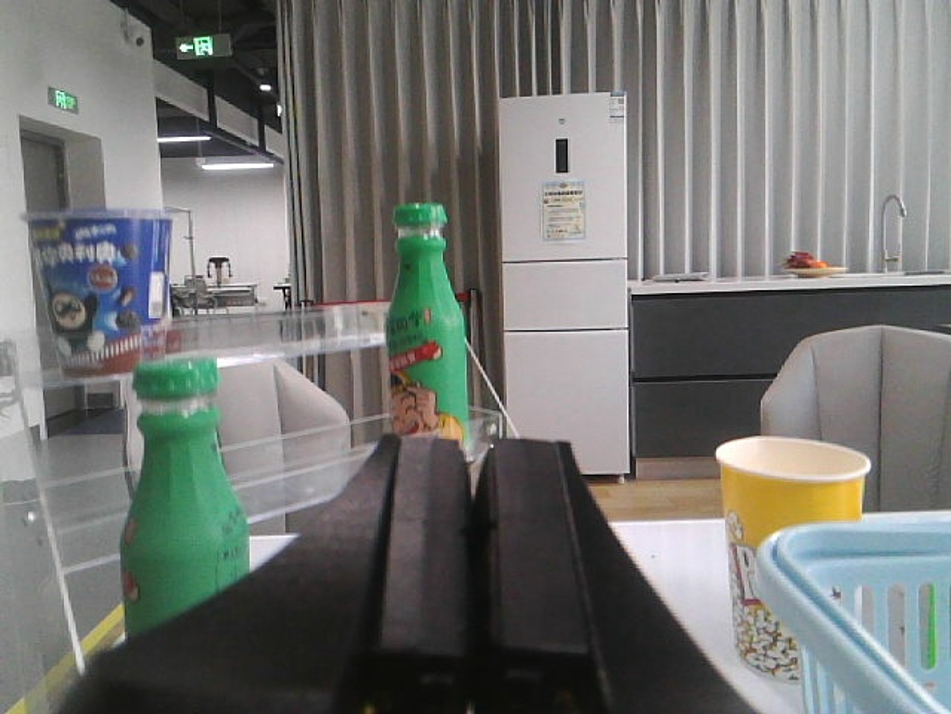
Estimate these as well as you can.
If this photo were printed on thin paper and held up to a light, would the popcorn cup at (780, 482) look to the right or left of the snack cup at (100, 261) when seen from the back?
left
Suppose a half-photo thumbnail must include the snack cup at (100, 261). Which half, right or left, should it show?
left
